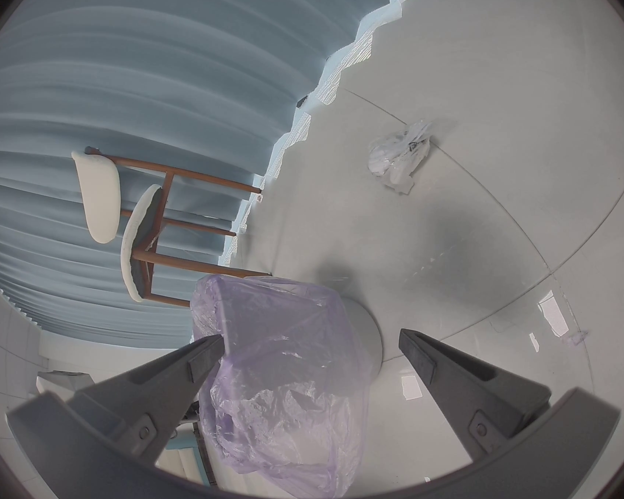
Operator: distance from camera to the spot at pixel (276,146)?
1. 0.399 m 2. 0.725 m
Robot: 2.
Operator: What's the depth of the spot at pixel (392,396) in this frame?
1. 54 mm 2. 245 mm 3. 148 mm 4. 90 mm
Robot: 2.
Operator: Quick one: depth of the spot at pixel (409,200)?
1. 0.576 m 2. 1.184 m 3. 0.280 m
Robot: 3.
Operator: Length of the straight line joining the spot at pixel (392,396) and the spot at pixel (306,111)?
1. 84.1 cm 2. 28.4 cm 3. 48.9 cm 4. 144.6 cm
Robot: 1.
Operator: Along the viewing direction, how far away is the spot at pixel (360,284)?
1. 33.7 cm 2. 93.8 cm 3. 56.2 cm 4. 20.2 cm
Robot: 1.
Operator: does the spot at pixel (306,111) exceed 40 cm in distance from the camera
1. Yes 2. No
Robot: 1.
